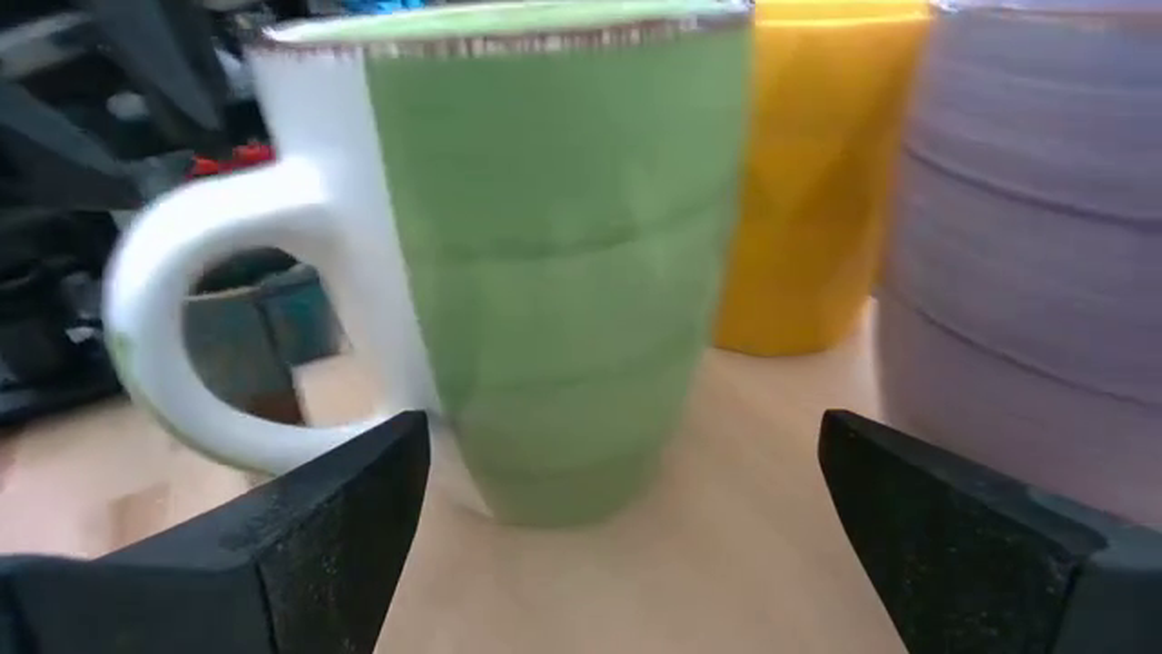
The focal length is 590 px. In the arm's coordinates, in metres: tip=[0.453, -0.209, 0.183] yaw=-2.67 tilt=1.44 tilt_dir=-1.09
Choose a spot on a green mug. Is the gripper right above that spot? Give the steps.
Green mug: at (563, 255)
Where the gripper would land: (634, 431)
Gap right in the image ≈ -0.011 m
Gap up in the image ≈ -0.001 m
Image right, in the arm's axes = (cos(yaw), sin(yaw)) = (cos(-2.67), sin(-2.67)) = (-0.891, -0.454)
Image up, in the arm's axes = (-sin(yaw), cos(yaw)) = (0.454, -0.891)
Move = gap right × image right + gap up × image up = -0.011 × (-0.891, -0.454) + (-0.001) × (0.454, -0.891) = (0.009, 0.006) m
Target = tip + move = (0.453, -0.209) + (0.009, 0.006) = (0.462, -0.203) m
Length of the move = √(0.009² + 0.006²) = 0.011 m
Lined up (within 0.02 m)? 0.011 < 0.02, so yes
